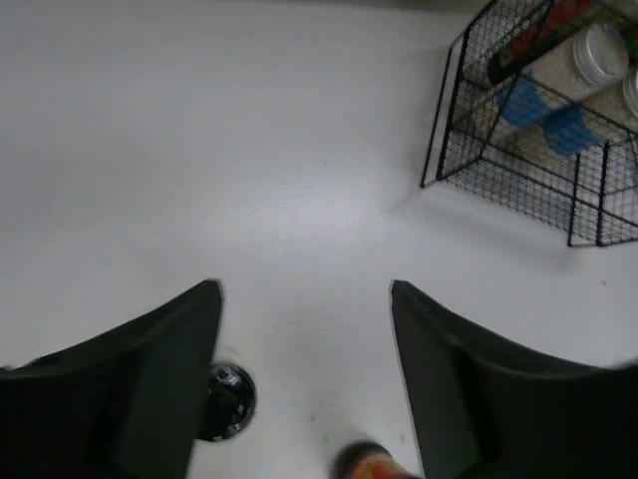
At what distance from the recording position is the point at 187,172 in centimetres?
41.5

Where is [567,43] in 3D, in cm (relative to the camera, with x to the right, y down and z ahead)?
(23.1, -18.9, 36.2)

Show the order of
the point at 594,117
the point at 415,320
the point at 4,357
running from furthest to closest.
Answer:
the point at 594,117
the point at 4,357
the point at 415,320

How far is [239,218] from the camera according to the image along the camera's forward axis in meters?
0.423

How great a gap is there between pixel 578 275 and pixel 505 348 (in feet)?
1.861

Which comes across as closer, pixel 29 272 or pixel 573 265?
pixel 29 272

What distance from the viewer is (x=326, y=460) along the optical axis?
0.408 m

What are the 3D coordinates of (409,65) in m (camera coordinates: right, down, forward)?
(0.117, -0.240, 0.519)

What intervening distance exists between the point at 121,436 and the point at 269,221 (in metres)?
0.365

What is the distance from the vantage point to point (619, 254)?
1.889ft

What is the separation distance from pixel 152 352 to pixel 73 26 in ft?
1.526

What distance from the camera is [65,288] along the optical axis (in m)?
0.366

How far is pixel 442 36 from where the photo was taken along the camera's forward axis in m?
0.544

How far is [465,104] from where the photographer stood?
529 millimetres

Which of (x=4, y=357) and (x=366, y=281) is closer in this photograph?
(x=4, y=357)

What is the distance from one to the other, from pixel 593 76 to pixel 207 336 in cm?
40.8

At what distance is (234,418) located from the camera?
274 mm

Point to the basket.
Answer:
(518, 170)
